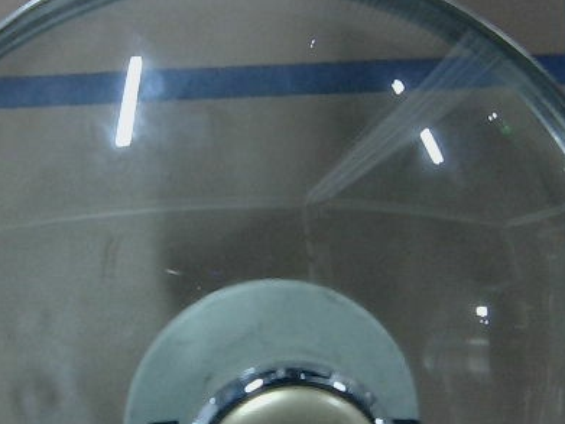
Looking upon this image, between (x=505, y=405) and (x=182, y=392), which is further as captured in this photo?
(x=505, y=405)

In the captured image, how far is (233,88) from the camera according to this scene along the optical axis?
21.5 cm

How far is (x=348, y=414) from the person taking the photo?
135mm

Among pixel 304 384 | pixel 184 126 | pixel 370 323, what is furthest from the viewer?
pixel 184 126

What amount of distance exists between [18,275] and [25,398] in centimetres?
4.2

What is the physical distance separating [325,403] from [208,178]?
100 millimetres

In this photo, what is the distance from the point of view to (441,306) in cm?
22.5

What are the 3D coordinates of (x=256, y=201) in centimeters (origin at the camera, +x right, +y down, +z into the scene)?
(-0.9, -0.3, 21.8)

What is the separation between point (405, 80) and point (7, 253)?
0.14m

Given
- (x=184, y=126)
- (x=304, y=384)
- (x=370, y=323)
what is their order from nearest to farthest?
(x=304, y=384), (x=370, y=323), (x=184, y=126)

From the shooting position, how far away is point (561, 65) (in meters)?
0.22

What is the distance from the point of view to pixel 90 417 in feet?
0.72

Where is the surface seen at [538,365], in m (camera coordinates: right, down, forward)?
(0.085, 0.051, 0.229)

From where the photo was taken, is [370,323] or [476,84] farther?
[476,84]

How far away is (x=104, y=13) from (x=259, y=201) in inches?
3.06

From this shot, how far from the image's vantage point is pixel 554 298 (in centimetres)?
22.6

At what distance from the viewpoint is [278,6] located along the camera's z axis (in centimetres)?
21.4

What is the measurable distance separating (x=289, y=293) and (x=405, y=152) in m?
0.07

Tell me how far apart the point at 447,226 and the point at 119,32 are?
12.3 cm

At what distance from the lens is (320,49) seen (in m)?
0.22

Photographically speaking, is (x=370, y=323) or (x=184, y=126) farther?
(x=184, y=126)

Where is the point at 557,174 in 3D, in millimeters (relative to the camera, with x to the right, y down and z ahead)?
(86, -12, 218)

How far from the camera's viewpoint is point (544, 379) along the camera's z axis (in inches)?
9.03
